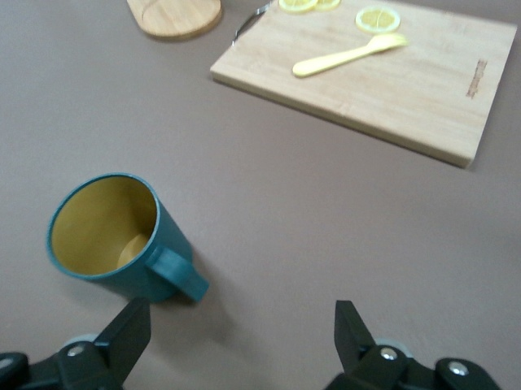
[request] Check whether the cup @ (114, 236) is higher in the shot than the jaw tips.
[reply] yes
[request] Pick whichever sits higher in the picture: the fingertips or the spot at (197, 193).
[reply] the spot at (197, 193)
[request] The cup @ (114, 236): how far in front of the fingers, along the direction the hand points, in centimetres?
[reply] ~12.7 cm
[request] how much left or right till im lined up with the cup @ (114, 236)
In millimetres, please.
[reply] 127 mm left
